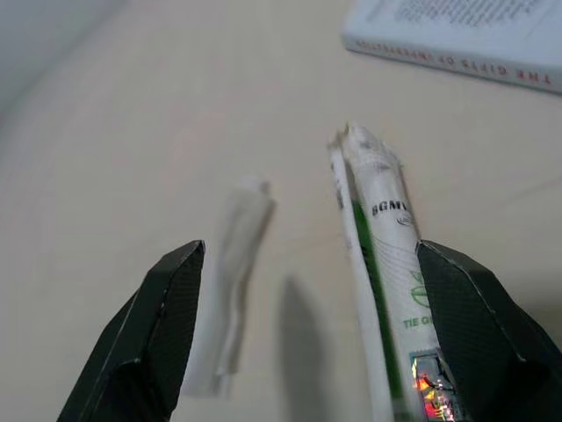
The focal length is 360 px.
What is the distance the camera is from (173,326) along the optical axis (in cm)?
7.9

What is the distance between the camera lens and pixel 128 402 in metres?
0.07

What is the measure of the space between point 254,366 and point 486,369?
9.0 centimetres

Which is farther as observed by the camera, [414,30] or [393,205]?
[414,30]

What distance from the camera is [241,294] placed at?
154 millimetres

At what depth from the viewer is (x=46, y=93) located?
86.7 centimetres

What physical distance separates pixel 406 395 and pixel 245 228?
99 millimetres

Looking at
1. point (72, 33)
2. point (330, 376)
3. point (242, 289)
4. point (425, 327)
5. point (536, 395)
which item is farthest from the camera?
point (72, 33)

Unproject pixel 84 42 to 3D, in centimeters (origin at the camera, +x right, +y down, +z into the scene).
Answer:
(-50.5, -42.0, 91.1)

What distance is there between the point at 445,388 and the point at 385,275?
36 millimetres

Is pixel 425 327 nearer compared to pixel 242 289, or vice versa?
pixel 425 327

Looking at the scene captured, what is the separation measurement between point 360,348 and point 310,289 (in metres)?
0.03

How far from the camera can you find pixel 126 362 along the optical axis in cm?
6.3

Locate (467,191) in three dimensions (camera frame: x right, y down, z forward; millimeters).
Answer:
(70, -6, 133)

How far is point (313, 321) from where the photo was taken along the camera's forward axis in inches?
5.39

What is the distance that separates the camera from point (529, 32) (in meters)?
0.13

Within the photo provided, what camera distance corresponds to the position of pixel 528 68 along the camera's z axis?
5.03 inches

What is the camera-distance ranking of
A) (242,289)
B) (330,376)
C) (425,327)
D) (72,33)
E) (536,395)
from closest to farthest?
(536,395)
(425,327)
(330,376)
(242,289)
(72,33)

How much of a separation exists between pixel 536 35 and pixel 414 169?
63 mm

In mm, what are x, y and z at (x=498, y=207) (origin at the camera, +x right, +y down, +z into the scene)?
(76, 1, 124)

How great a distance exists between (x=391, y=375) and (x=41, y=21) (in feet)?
3.71

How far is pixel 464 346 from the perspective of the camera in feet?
0.26

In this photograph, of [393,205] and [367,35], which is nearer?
[393,205]
